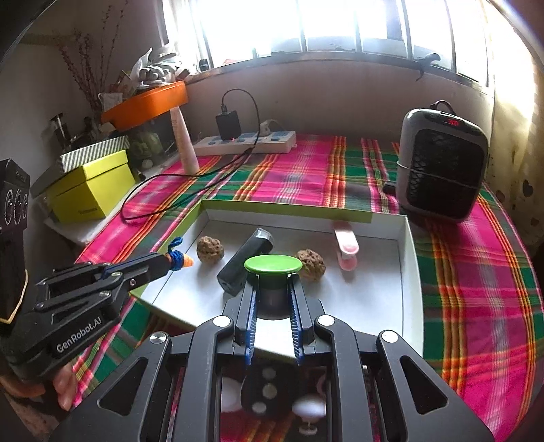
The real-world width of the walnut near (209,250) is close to one inch.
